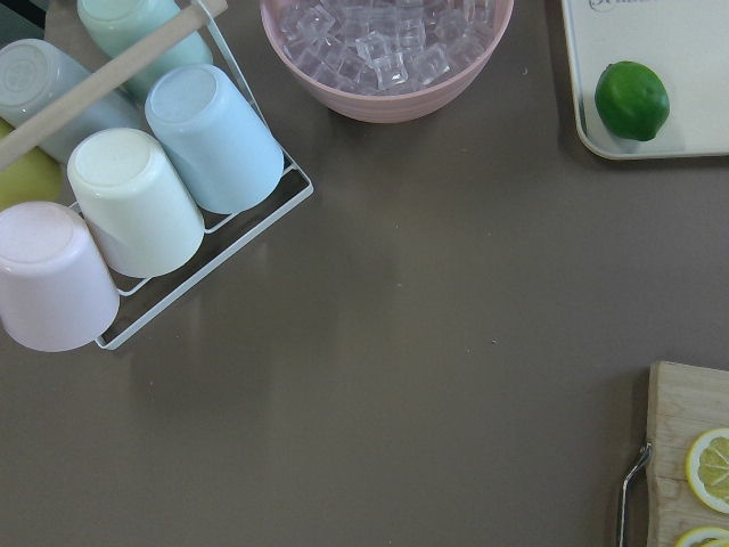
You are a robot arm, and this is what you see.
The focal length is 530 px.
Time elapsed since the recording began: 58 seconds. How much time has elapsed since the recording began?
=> 58 seconds
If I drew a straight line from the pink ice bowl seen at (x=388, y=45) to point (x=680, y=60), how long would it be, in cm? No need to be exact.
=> 27 cm.
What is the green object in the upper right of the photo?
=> A lime
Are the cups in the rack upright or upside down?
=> Upside down
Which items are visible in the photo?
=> The photo shows cups in a rack, a pink bowl of clear ice cubes, a lime on a white tray, and lemon slices on a wooden board.
